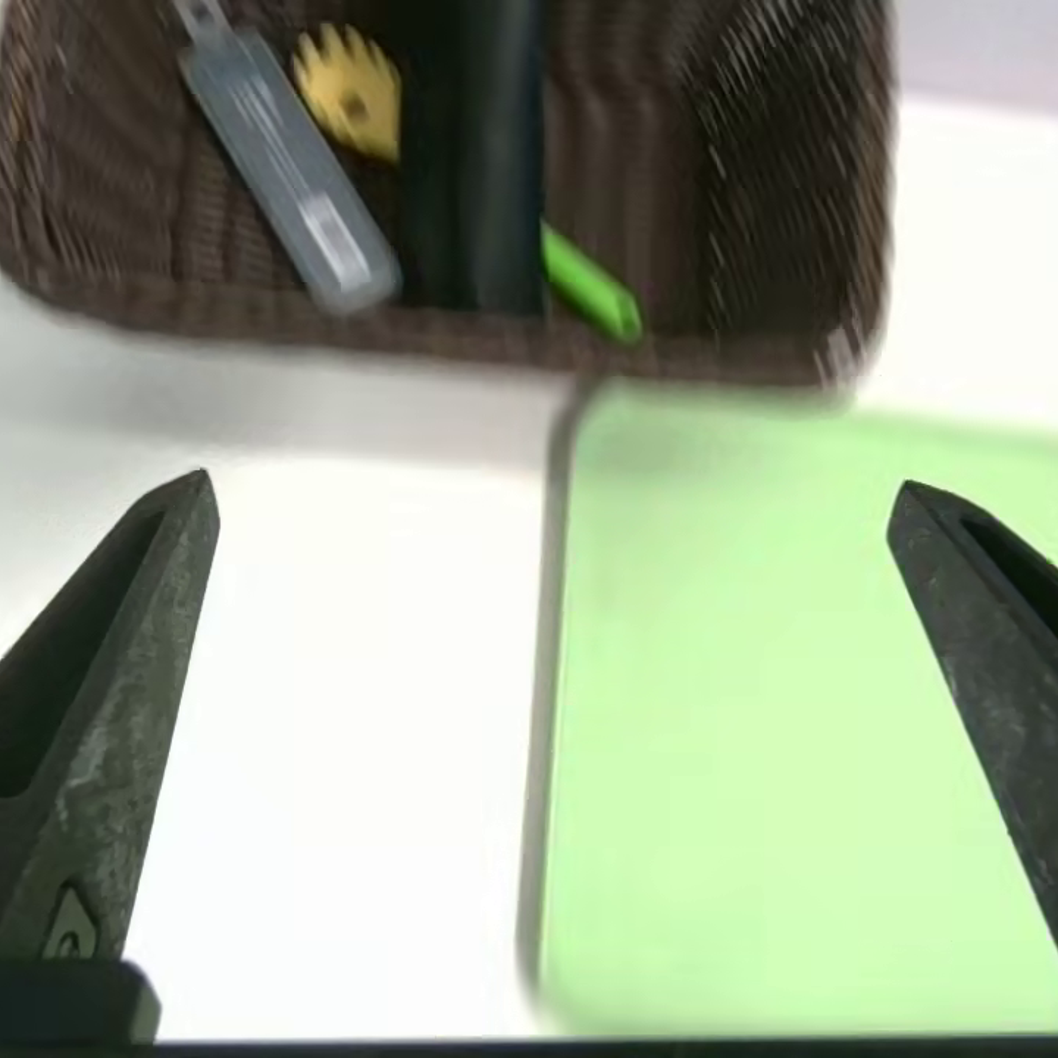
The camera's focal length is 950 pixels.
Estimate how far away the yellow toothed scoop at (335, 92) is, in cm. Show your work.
True size ≈ 4.2 cm
Edge pixels: (300, 91), (400, 95)
Size in pixels = √((400 − 300)² + (95 − 91)²) = 100 px
Distance = focal length × true size ÷ size in pixels = 950 × 4.2 ÷ 100 = 39.9 cm
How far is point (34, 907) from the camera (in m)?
0.069
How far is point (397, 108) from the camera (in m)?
0.403
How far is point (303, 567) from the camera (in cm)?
38.7
